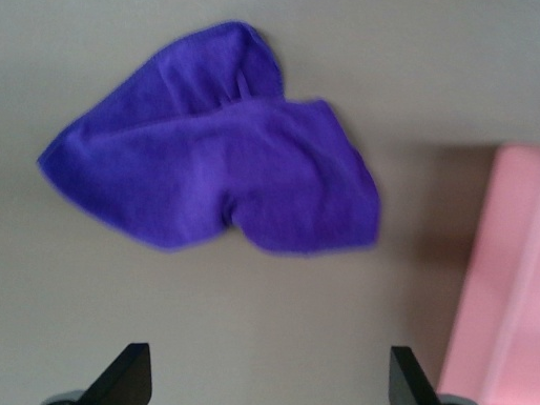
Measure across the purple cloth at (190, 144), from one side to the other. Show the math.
Physical span: about 20.0 cm
Edge pixels: (133, 74), (278, 252)
Span in pixels = sqrt((278 - 133)^2 + (252 - 74)^2) = 230 px
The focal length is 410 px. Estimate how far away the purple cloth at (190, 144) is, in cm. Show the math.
Depth = focal length * physical span / span in pixels = 410 * 20.0 / 230 = 35.7 cm
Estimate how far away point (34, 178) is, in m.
0.38
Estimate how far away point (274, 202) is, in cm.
36.0
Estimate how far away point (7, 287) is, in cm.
42.1
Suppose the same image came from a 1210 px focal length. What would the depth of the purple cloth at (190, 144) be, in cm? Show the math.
Depth = focal length * physical span / span in pixels = 1210 * 20.0 / 230 = 105.2 cm
